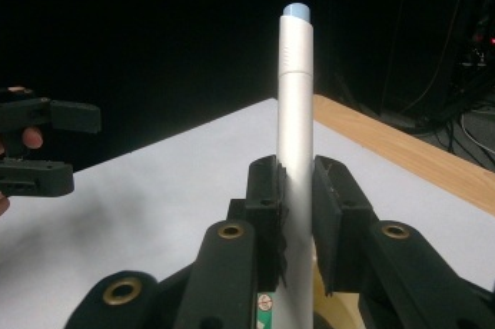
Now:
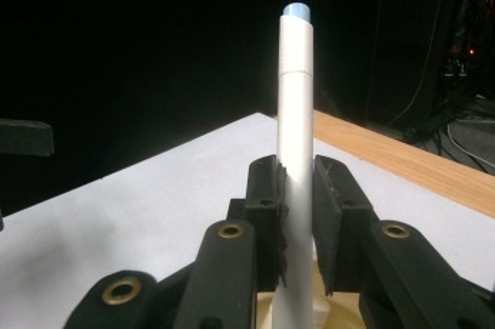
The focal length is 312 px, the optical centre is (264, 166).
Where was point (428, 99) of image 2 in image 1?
[443, 88]
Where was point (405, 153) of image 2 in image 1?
[406, 143]
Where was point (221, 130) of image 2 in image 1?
[237, 113]
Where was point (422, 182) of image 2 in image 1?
[418, 170]
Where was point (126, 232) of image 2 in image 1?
[155, 200]
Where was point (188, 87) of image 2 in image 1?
[206, 69]
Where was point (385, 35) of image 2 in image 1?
[404, 21]
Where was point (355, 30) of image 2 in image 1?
[374, 15]
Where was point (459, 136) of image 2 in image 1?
[473, 127]
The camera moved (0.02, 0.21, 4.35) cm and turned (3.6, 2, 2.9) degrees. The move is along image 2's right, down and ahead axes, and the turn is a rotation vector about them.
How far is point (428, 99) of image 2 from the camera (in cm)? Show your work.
In image 1: (443, 88)
Lens distortion: small
Without the rotation = (443, 88) rotated by (-3.6, -2, -2.9) degrees = (423, 101)
Parallax in x = 423 − 428 = -5 px, too small to triangulate
Depth ≈ 137.1 cm
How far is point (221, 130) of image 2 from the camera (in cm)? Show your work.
In image 1: (237, 113)
Lens distortion: small
Without the rotation = (237, 113) rotated by (-3.6, -2, -2.9) degrees = (224, 135)
Parallax in y = 135 − 130 = 5 px, too small to triangulate
Depth ≈ 46.6 cm
